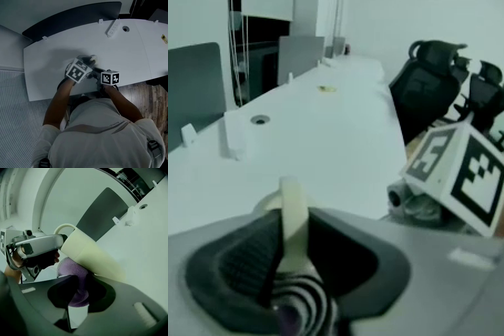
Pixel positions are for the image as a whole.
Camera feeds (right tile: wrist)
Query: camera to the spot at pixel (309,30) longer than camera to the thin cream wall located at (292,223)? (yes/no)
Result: yes
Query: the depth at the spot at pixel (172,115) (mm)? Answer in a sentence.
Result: The z-distance from the camera to the spot at pixel (172,115) is 261 millimetres.
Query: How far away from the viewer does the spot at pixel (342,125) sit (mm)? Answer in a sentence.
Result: The z-distance from the camera to the spot at pixel (342,125) is 593 millimetres.
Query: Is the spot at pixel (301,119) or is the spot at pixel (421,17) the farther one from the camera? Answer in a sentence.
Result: In this photo, of the spot at pixel (301,119) and the spot at pixel (421,17), the more distant one is the spot at pixel (421,17).
